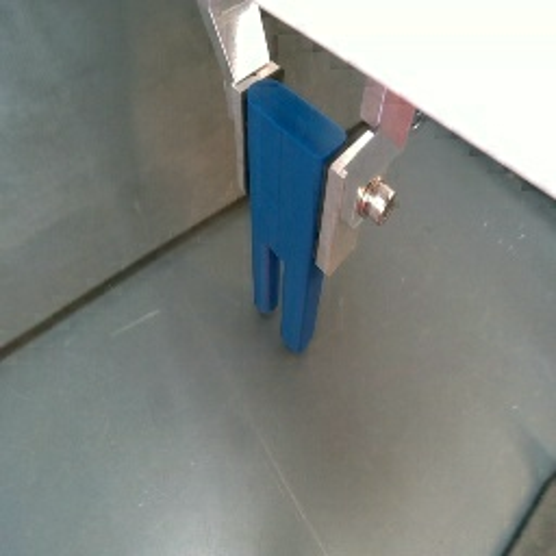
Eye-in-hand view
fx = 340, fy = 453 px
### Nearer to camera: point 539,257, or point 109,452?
Point 109,452.

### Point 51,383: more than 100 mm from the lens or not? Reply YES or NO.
YES.

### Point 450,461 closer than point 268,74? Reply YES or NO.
NO.

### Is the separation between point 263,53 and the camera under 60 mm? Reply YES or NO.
NO.

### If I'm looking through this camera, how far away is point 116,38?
200 mm.

